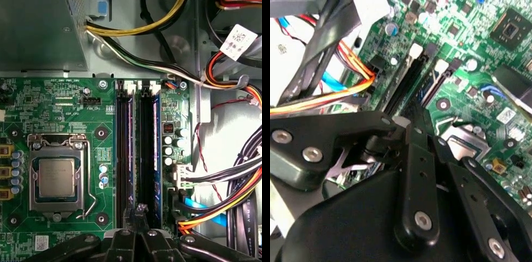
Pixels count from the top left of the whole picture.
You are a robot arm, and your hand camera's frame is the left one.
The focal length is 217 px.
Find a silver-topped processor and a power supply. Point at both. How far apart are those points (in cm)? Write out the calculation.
Silver-topped processor: at (56, 177), depth ≈ 18.2 cm
Power supply: at (12, 32), depth ≈ 13.0 cm
Difference in the image plane ≈ 9.9 cm
Depth difference = 18.2 - 13.0 = 5.2 cm
Total distance = √(difference in the image plane² + depth difference²) = √(9.9² + 5.2²) = 11.2 cm
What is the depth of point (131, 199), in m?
0.186
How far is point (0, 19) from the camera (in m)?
0.115
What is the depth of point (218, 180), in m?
0.152
